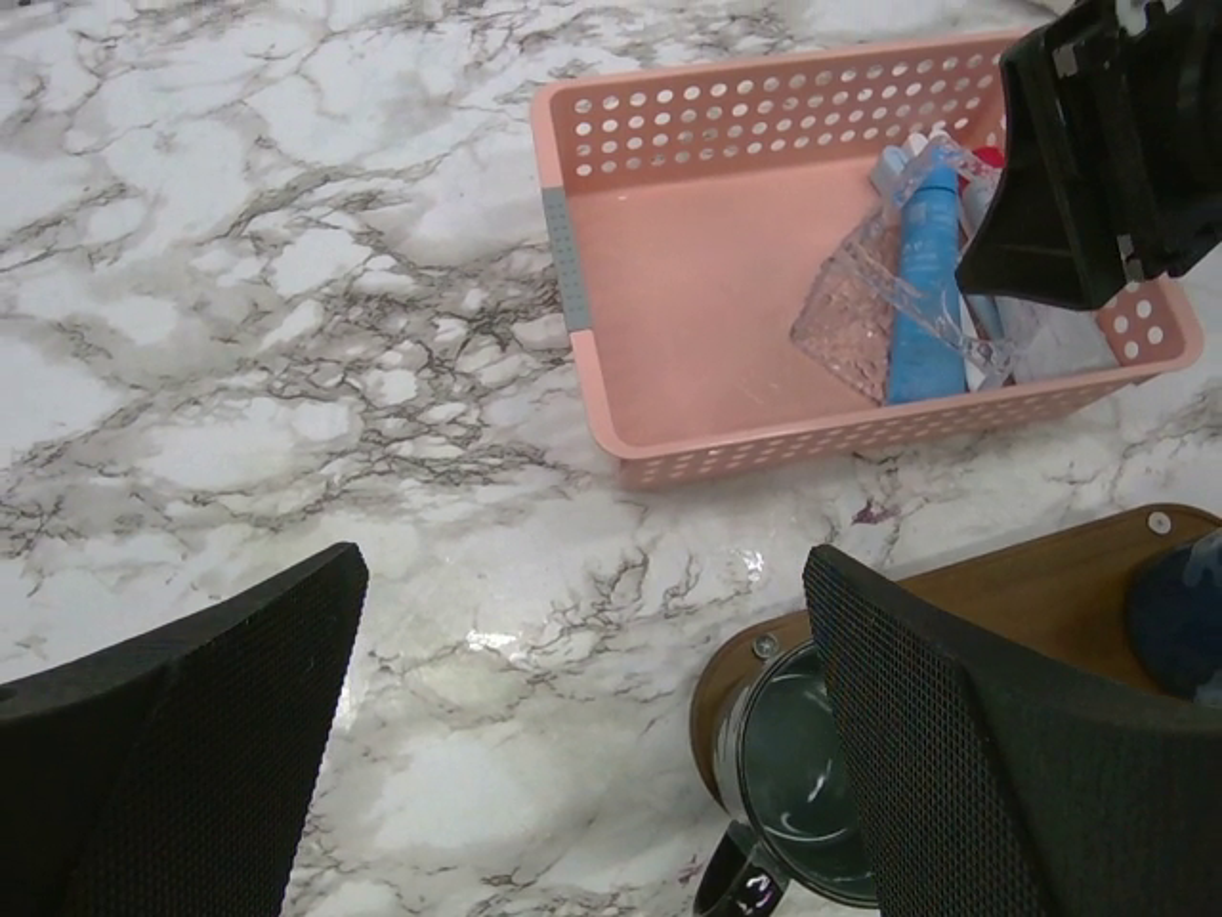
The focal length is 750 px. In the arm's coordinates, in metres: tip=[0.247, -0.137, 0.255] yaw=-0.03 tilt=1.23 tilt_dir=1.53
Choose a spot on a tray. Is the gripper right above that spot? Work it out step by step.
Tray: pixel (1051, 593)
Where the gripper would land: (586, 673)
Error right in the picture ≈ 0.230 m
Error up in the picture ≈ 0.037 m
Picture right, in the arm's axes = (cos(yaw), sin(yaw)) = (cos(-0.03), sin(-0.03)) = (1.000, -0.030)
Picture up, in the arm's axes = (-sin(yaw), cos(yaw)) = (0.030, 1.000)
Move = error right × picture right + error up × picture up = 0.230 × (1.000, -0.030) + 0.037 × (0.030, 1.000) = (0.231, 0.030) m
Target = tip + move = (0.247, -0.137) + (0.231, 0.030) = (0.478, -0.107) m
Distance to move = √(0.231² + 0.030²) = 0.233 m
Lined up (within 0.02 m)? 0.233 ≥ 0.02, so no
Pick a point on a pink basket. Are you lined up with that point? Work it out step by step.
Pink basket: pixel (701, 186)
Where the gripper would land: (586, 673)
Error right in the picture ≈ 0.066 m
Error up in the picture ≈ 0.292 m
Picture right, in the arm's axes = (cos(yaw), sin(yaw)) = (cos(-0.03), sin(-0.03)) = (1.000, -0.030)
Picture up, in the arm's axes = (-sin(yaw), cos(yaw)) = (0.030, 1.000)
Move = error right × picture right + error up × picture up = 0.066 × (1.000, -0.030) + 0.292 × (0.030, 1.000) = (0.075, 0.290) m
Target = tip + move = (0.247, -0.137) + (0.075, 0.290) = (0.322, 0.153) m
Distance to move = √(0.075² + 0.290²) = 0.300 m
Lined up (within 0.02 m)? 0.300 ≥ 0.02, so no
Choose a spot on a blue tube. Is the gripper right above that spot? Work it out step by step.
Blue tube: pixel (927, 367)
Where the gripper would land: (586, 673)
Error right in the picture ≈ 0.178 m
Error up in the picture ≈ 0.155 m
Picture right, in the arm's axes = (cos(yaw), sin(yaw)) = (cos(-0.03), sin(-0.03)) = (1.000, -0.030)
Picture up, in the arm's axes = (-sin(yaw), cos(yaw)) = (0.030, 1.000)
Move = error right × picture right + error up × picture up = 0.178 × (1.000, -0.030) + 0.155 × (0.030, 1.000) = (0.183, 0.150) m
Target = tip + move = (0.247, -0.137) + (0.183, 0.150) = (0.430, 0.013) m
Distance to move = √(0.183² + 0.150²) = 0.237 m
Lined up (within 0.02 m)? 0.237 ≥ 0.02, so no
